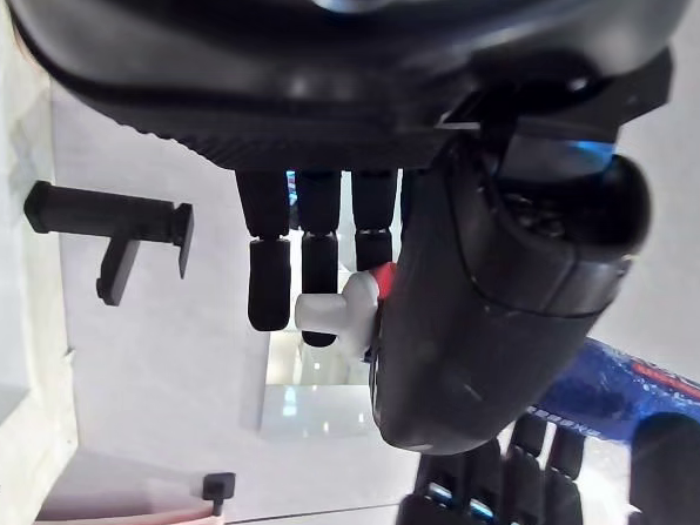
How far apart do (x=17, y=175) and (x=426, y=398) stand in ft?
1.72

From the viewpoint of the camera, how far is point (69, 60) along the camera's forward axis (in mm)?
49

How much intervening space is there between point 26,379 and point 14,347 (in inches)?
1.76

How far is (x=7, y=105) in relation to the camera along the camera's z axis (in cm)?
39.0

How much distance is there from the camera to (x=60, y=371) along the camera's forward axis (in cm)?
52.5

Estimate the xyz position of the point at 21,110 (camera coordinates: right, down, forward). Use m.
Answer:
(-0.354, -0.163, 0.415)

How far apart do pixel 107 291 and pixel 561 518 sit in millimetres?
439

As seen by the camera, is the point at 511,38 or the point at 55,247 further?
the point at 55,247

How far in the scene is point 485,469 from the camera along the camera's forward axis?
0.519ft

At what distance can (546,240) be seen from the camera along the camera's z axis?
47 mm

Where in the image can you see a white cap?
(336,307)

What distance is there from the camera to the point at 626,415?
12.0cm

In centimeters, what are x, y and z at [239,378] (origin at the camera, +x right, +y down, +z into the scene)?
(-19.7, 20.9, 64.0)

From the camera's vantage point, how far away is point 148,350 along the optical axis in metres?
0.59

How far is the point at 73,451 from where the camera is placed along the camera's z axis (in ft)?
1.84

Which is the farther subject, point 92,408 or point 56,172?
point 92,408
